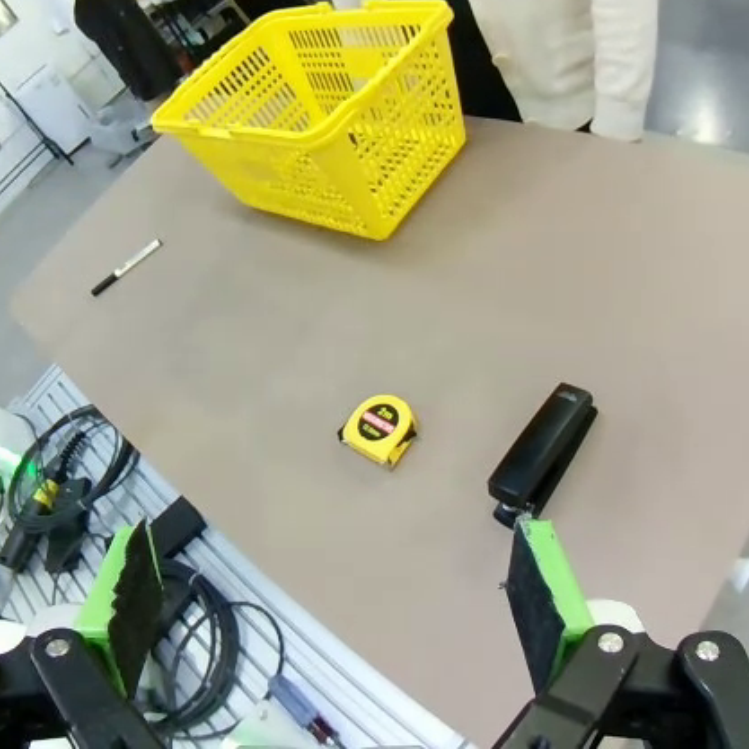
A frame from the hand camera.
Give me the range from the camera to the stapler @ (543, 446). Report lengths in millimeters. 463 mm
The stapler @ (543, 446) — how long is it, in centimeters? 12.2 cm
